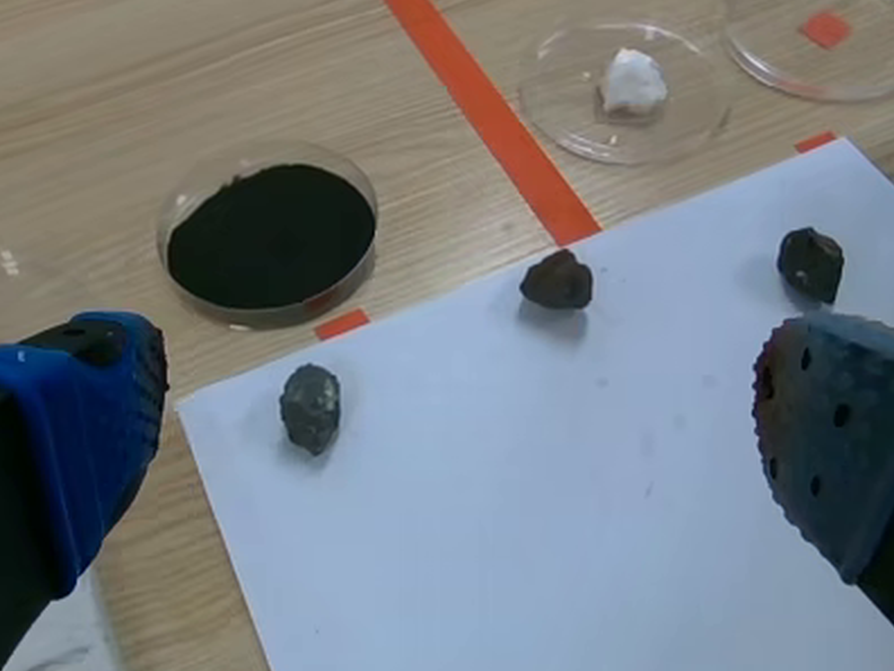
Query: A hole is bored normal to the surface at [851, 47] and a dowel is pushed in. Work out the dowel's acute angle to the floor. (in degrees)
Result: 89
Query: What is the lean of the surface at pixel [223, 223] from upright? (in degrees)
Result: 88
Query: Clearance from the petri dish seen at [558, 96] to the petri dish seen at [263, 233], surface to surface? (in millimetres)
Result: 81
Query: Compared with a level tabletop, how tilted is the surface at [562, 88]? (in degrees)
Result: 0
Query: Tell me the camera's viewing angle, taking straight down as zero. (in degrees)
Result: 34
